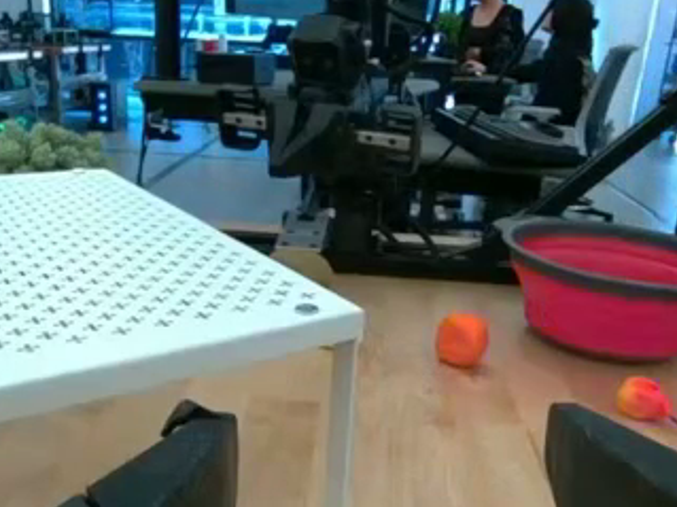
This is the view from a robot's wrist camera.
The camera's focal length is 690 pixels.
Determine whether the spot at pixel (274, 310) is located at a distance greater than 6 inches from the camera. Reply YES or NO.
YES.
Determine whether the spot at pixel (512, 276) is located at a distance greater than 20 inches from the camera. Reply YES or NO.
YES.
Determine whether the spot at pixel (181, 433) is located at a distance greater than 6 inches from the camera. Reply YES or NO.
NO.
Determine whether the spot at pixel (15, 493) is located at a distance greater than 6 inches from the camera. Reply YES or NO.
YES.
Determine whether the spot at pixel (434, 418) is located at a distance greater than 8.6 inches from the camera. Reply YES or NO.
YES.
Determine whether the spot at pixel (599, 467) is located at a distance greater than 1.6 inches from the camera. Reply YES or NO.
YES.
